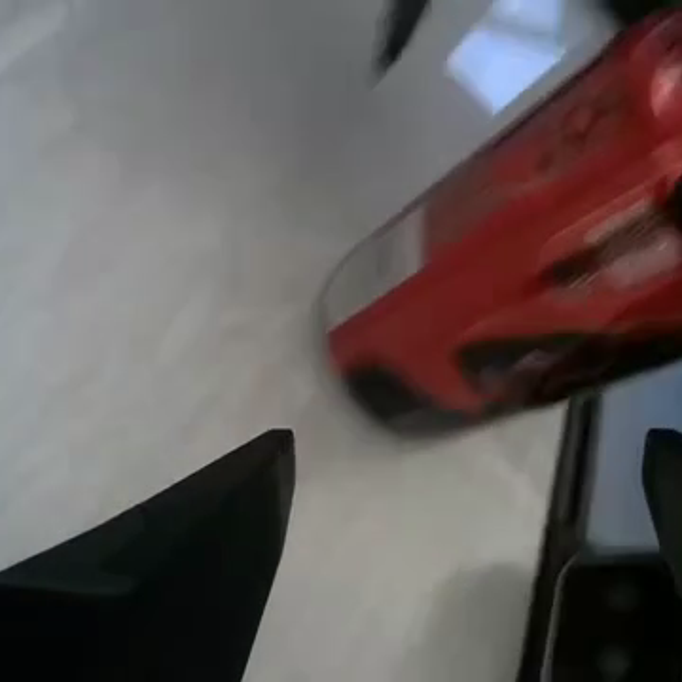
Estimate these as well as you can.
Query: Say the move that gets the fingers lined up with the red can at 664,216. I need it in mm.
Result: right 32mm; up 41mm
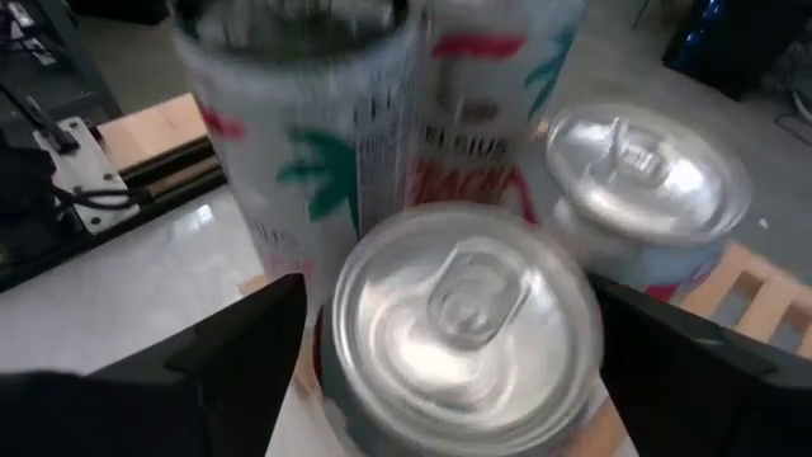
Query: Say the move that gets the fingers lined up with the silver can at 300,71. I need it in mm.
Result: left 33mm; up 56mm
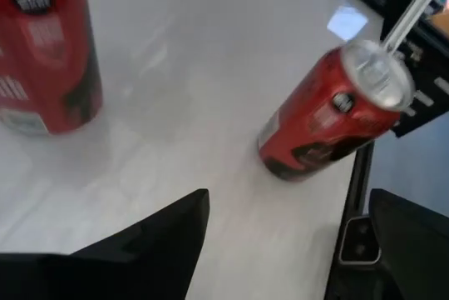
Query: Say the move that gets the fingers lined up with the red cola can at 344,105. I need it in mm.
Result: right 38mm; up 27mm
